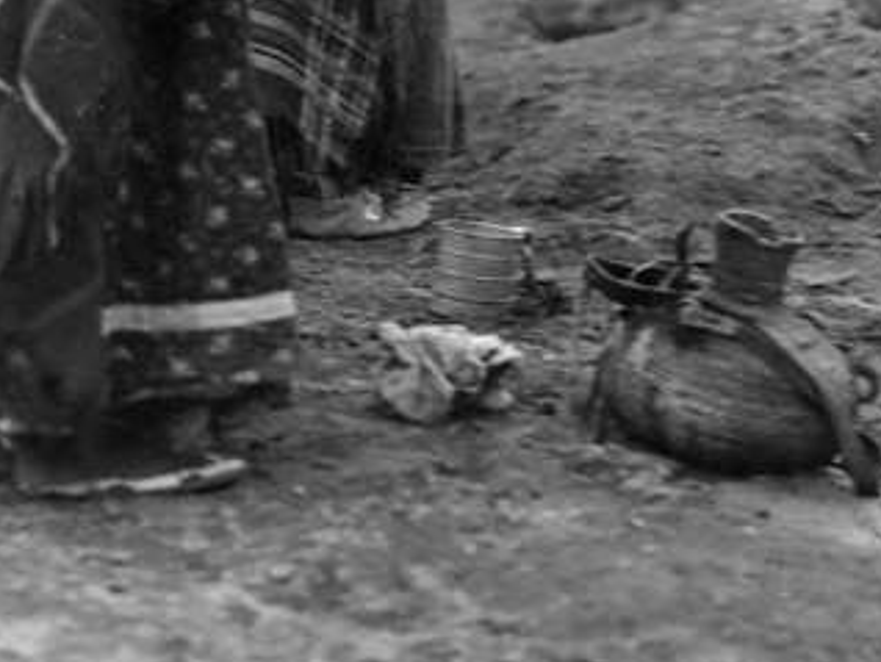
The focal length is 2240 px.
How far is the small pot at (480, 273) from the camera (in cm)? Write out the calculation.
Edges: (480, 219), (480, 328)
Real span ≈ 19.8 cm
Span in the image = 328 − 219 = 109 px
Depth = focal length × real span ÷ span in the image = 2240 × 19.8 ÷ 109 = 406.9 cm
